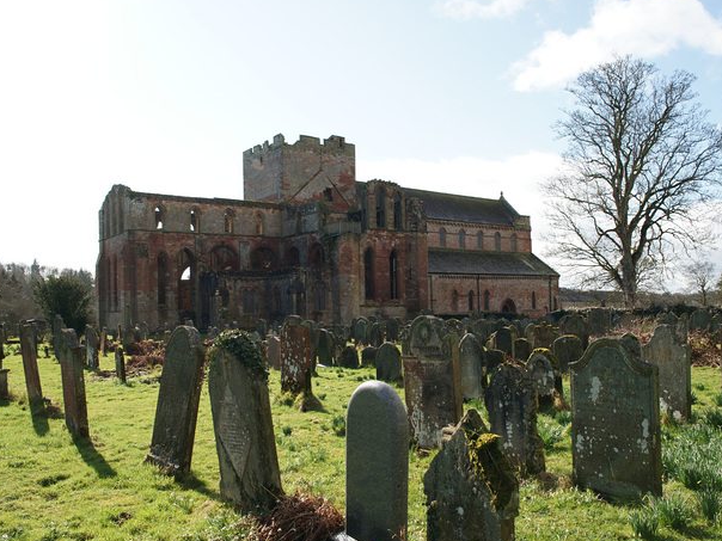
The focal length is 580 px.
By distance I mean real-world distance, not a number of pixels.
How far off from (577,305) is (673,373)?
63.1 metres

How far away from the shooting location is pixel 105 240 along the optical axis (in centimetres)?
4046

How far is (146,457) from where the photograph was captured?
279 inches

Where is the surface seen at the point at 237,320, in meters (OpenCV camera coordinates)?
(-7.07, 2.91, 33.75)

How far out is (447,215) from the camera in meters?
48.7

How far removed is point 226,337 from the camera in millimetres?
5626

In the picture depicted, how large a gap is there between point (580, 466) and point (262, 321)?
20.6 m

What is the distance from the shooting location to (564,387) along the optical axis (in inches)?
439

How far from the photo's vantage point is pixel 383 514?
4134mm

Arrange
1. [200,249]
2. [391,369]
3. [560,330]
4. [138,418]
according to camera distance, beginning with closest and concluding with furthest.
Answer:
[138,418] < [391,369] < [560,330] < [200,249]

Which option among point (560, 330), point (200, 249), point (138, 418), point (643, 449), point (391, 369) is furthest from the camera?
point (200, 249)

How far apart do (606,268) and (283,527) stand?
27.1 metres

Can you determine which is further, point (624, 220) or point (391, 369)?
point (624, 220)

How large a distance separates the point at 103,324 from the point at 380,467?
40372mm

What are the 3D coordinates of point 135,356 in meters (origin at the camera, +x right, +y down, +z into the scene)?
(-7.32, 2.82, 19.36)

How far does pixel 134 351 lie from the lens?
68.9 feet

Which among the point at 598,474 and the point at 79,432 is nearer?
the point at 598,474

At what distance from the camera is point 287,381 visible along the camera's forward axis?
38.3ft

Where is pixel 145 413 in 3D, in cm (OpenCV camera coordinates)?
(-386, 259, 1062)

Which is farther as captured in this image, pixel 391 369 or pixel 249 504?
pixel 391 369

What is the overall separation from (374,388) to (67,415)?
6.63 metres

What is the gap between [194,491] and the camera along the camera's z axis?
6.09m

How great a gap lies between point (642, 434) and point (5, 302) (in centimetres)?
5830
